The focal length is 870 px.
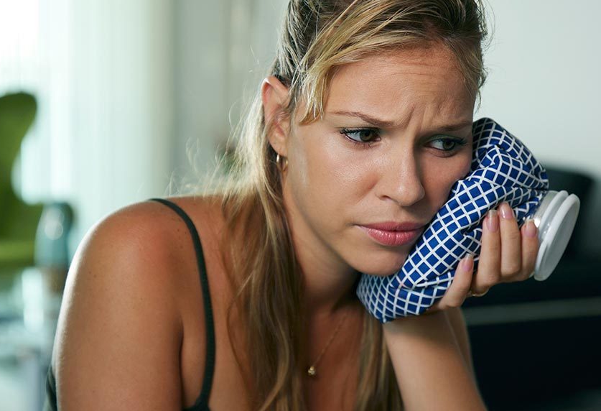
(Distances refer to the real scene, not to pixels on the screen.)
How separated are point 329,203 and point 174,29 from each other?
5.06m

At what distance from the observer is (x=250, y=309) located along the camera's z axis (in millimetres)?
1200

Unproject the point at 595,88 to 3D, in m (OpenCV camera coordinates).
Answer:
(1.21, -0.48, 3.58)

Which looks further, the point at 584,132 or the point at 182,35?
the point at 182,35

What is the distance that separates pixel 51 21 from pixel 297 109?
4.57m

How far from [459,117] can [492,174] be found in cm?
10

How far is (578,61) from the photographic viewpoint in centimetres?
362

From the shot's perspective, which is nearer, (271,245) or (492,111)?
(271,245)

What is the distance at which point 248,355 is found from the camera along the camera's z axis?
3.95 ft

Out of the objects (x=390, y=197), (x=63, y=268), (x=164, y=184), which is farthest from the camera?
(x=164, y=184)

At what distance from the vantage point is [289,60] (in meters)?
1.16

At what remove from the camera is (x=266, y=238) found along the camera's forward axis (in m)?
1.24

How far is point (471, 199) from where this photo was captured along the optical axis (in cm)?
111

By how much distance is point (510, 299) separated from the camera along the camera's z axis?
10.1 ft

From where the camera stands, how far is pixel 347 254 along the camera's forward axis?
1.11 metres

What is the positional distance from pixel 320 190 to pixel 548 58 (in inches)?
113

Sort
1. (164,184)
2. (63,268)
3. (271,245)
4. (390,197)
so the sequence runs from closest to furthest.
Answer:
1. (390,197)
2. (271,245)
3. (63,268)
4. (164,184)

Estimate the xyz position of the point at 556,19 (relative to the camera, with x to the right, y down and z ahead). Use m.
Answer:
(1.08, -0.79, 3.68)

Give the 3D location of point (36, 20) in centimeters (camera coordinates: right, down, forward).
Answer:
(-160, -112, 521)

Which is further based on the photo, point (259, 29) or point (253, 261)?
point (259, 29)

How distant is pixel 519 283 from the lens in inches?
122

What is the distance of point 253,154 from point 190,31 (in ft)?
16.2

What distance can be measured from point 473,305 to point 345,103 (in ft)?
6.91
